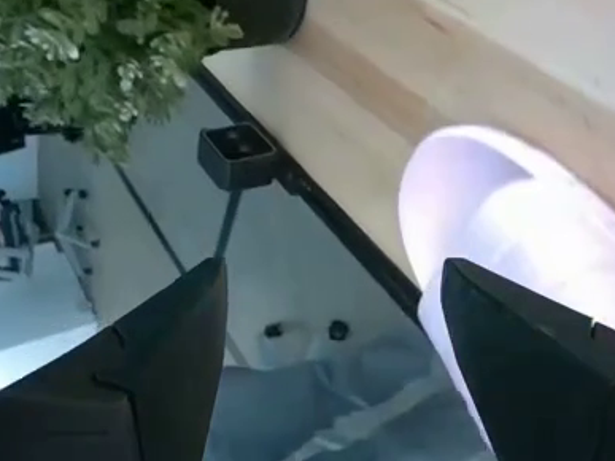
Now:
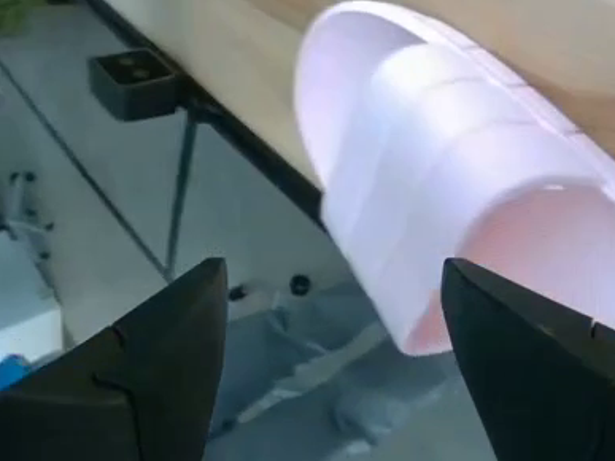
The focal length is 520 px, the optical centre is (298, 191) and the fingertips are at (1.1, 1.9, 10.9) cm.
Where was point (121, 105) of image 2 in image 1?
[226, 178]
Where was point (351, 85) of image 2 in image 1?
[457, 201]
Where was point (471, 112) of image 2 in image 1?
[577, 254]
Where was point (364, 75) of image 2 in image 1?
[471, 198]
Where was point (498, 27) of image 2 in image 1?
[602, 167]
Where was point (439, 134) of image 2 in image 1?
[543, 272]
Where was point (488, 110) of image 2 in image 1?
[593, 254]
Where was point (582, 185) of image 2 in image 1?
out of view
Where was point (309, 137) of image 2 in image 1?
[410, 241]
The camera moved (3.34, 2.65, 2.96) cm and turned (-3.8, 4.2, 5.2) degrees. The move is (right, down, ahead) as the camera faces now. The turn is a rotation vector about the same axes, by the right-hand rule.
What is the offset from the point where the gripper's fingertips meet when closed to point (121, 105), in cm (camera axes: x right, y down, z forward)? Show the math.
In image 1: (226, 178)
Lens distortion: small
Without the rotation = (226, 178) rotated by (3.8, -4.2, -5.2) degrees = (184, 151)
Disparity in x = 184 - 121 = 63 px
Pixels from centre = 184 - 298 = -114 px
Depth = (focal length * move right - pixels from centre * move ahead) / disparity = (520 * 3.34 - (-114) * 2.96) / 63 = (1736.8 - (-337.44)) / 63 = 2074.24 / 63 = 32.9 cm
Right of the camera = (x - centre x) * depth / focal length = (121 - 298) * 32.9 / 520 = -11.2 cm
Down from the camera = (y - centre y) * depth / focal length = (105 - 191) * 32.9 / 520 = -5.4 cm
From the fingertips = (right, down, depth) - fingertips = (-11.2, -5.4, 32.9) - (1.1, 1.9, 10.9) = (-12.3, -7.3, 22.0) cm
Between the fingers? no
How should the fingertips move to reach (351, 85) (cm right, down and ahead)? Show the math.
In image 1: (457, 201)
Lens distortion: small
Without the rotation = (457, 201) rotated by (3.8, -4.2, -5.2) degrees = (415, 154)
Disparity in y = 154 - 85 = 69 px
Pixels from centre = 154 - 191 = -37 px
Depth = (focal length * move down - pixels from centre * move ahead) / disparity = (520 * 2.65 - (-37) * 2.96) / 69 = (1378 - (-109.52)) / 69 = 1487.52 / 69 = 21.6 cm
Right of the camera = (x - centre x) * depth / focal length = (351 - 298) * 21.6 / 520 = 2.2 cm
Down from the camera = (y - centre y) * depth / focal length = (85 - 191) * 21.6 / 520 = -4.4 cm
From the fingertips = (right, down, depth) - fingertips = (2.2, -4.4, 21.6) - (1.1, 1.9, 10.9) = (1.1, -6.3, 10.7) cm
Between the fingers? no
